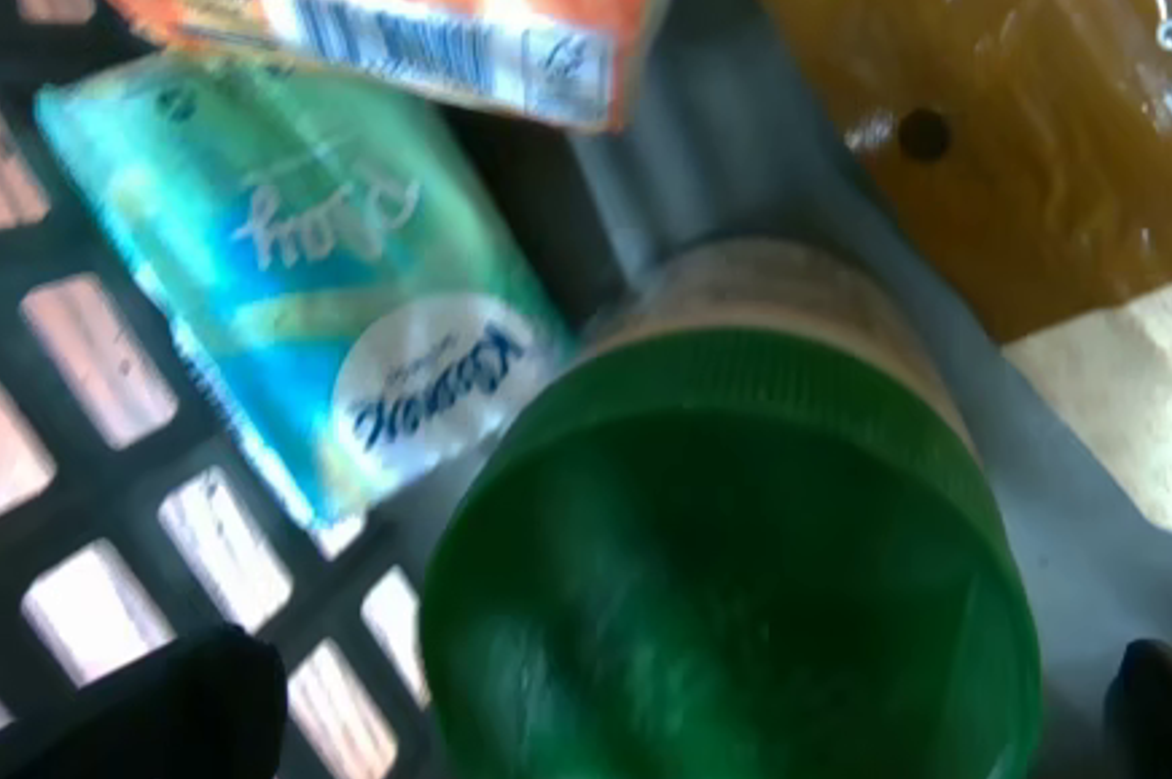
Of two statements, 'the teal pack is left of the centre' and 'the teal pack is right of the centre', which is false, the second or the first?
the second
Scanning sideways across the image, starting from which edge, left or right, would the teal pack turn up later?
right
